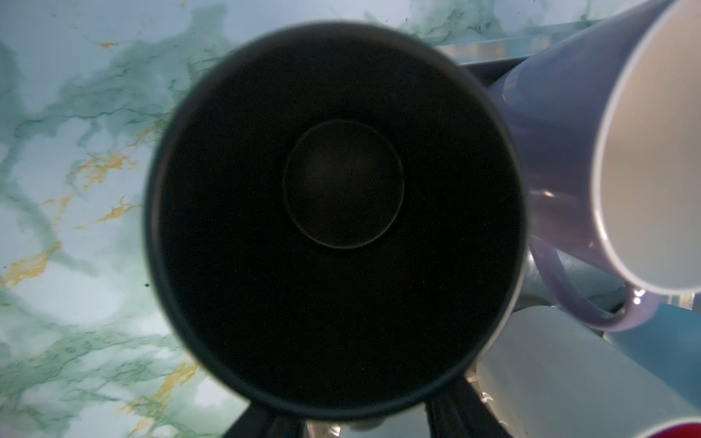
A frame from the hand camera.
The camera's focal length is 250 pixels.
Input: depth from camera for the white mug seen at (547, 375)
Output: The camera sees the white mug seen at (547, 375) at a depth of 136 mm.
